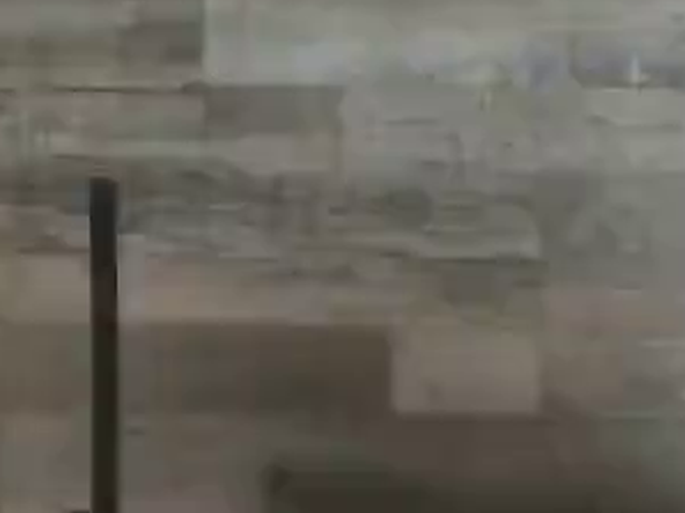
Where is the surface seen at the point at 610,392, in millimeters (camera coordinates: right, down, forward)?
(191, 96, 973)

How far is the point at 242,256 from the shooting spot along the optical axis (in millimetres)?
1002

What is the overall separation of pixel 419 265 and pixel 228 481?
20.5 centimetres

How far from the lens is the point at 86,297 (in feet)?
3.303

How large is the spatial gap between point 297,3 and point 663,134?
0.279m

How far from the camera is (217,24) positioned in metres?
1.019

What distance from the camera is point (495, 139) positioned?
39.26 inches

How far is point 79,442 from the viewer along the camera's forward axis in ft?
3.267

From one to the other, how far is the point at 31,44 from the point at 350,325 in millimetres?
301

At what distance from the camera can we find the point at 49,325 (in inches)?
39.63

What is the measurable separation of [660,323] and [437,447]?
0.183 meters

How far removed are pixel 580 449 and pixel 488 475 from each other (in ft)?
0.224

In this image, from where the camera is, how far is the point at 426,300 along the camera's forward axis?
0.989m

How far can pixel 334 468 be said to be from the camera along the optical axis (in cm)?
98.1

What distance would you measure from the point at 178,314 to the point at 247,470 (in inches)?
4.80

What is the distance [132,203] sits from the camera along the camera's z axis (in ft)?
3.316

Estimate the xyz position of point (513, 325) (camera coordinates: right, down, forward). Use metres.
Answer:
(0.122, 0.049, 0.982)

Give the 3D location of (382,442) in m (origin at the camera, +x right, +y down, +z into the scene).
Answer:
(0.028, 0.132, 0.980)
